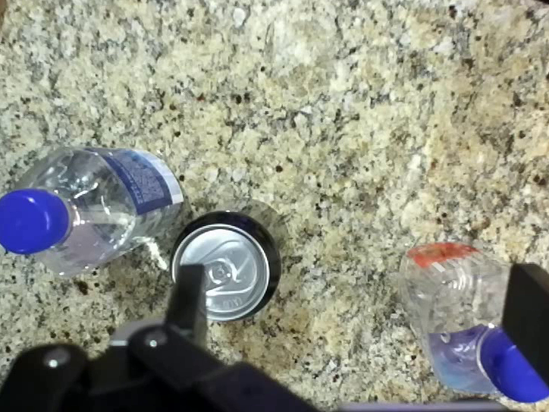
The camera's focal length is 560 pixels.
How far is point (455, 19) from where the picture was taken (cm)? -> 40.1
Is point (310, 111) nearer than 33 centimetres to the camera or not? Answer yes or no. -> no
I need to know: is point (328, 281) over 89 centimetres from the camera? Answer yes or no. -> no
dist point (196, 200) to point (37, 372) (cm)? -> 32.8
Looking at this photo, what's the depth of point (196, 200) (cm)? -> 42.5
